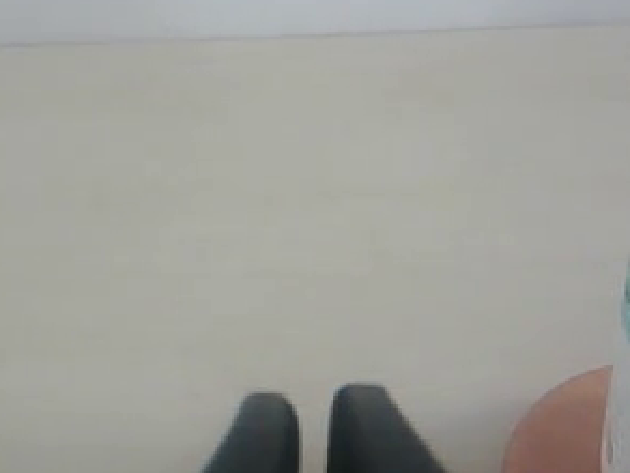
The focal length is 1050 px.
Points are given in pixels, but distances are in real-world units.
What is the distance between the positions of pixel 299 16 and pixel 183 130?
0.442 feet

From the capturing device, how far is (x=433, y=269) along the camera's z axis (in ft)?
1.517

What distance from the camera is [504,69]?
630mm

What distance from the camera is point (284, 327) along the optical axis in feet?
1.412

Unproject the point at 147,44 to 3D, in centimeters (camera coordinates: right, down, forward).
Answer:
(-10.6, -12.2, 66.7)

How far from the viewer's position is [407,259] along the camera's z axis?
1.538 ft

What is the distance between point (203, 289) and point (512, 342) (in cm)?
13.2

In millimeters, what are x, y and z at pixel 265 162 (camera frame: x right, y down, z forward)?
(-25, -38, 543)

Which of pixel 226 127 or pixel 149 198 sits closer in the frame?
pixel 149 198

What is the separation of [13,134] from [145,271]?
0.155 meters

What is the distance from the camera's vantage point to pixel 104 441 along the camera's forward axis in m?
0.379

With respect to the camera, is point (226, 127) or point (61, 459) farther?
point (226, 127)

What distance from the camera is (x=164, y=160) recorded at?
0.546 m

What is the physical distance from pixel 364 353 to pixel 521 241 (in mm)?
106

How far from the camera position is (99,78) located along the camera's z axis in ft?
2.058

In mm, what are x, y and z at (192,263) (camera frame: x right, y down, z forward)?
(-55, 12, 470)

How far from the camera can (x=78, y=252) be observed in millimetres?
477

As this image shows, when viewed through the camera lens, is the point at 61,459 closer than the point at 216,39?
Yes

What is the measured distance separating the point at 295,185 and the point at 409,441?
0.424m

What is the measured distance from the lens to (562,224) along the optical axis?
0.490m

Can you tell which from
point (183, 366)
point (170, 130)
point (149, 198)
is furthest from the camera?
point (170, 130)

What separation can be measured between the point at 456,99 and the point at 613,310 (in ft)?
0.653

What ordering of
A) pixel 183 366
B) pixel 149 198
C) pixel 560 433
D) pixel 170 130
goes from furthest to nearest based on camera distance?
pixel 170 130, pixel 149 198, pixel 183 366, pixel 560 433
